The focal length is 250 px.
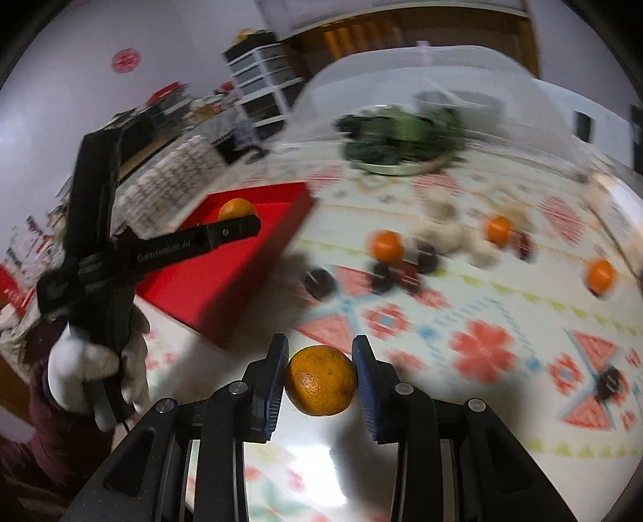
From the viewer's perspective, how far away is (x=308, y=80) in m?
1.31

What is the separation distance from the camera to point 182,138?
115.3cm

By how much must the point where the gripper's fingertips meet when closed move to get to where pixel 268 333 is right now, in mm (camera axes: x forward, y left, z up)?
(94, 47, -16)

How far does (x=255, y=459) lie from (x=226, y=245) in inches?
11.01

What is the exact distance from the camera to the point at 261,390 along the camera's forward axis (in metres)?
0.08

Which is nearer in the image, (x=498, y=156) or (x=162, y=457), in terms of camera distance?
(x=162, y=457)

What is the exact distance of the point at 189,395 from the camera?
20.1 cm

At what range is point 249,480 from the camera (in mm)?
137

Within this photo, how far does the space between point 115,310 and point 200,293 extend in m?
0.17

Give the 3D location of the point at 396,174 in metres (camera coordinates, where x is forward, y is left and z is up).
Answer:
(0.324, -0.115, 0.150)

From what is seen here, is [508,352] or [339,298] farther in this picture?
[339,298]

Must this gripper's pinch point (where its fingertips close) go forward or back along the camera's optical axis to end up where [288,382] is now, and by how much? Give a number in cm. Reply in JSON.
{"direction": "back", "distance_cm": 2.9}

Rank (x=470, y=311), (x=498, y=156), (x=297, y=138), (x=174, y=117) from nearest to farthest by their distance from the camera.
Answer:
(x=470, y=311), (x=498, y=156), (x=297, y=138), (x=174, y=117)

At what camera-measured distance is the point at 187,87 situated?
1.25 m

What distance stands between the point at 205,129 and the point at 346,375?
66.30 inches

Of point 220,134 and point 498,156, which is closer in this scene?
point 498,156

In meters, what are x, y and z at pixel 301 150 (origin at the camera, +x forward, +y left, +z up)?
(0.512, 0.037, 0.290)

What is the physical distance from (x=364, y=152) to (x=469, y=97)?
0.32 m

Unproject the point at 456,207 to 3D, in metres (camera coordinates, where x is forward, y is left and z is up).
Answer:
(0.252, -0.165, 0.083)

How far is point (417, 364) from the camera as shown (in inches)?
6.41

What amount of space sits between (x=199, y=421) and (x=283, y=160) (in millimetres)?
547

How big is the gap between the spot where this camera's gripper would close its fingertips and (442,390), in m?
0.10

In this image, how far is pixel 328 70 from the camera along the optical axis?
1.406 ft

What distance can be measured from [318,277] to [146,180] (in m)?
0.74

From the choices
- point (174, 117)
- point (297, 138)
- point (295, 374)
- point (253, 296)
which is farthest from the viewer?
point (174, 117)

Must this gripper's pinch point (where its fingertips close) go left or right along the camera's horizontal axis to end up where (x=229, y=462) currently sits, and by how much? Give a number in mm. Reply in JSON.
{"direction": "left", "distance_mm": 23}

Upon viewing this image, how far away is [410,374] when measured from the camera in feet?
0.53
